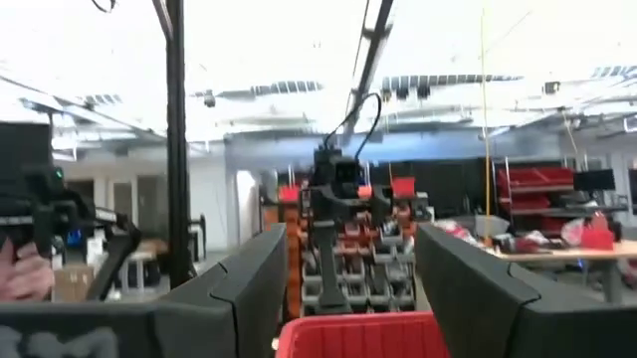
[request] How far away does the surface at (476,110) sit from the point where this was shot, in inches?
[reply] Seen from the camera, the surface at (476,110) lies at a depth of 203.9 in.
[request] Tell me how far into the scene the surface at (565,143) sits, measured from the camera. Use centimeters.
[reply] The estimated depth of the surface at (565,143) from the camera is 505.7 cm.
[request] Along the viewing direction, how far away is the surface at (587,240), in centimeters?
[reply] The surface at (587,240) has a depth from the camera of 240.7 cm.
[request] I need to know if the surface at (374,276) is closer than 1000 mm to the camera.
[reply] No.
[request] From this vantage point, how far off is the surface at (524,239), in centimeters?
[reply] The estimated depth of the surface at (524,239) from the camera is 255.3 cm.
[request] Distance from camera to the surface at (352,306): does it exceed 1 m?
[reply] Yes.
